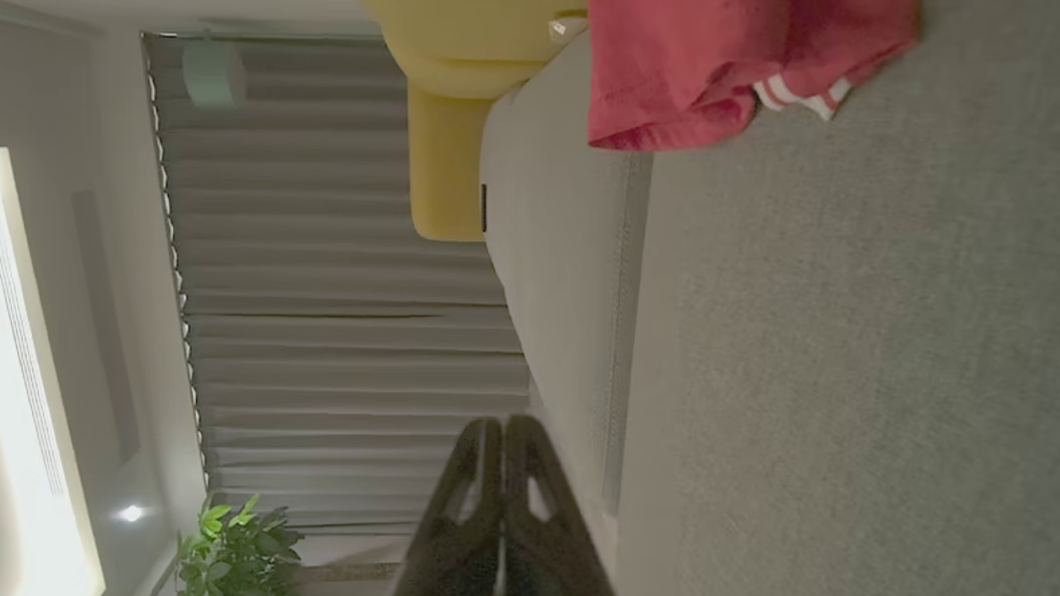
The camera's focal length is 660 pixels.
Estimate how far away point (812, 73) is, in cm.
17.8
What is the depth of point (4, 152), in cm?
270.0
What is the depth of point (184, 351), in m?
3.935
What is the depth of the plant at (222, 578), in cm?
339.0
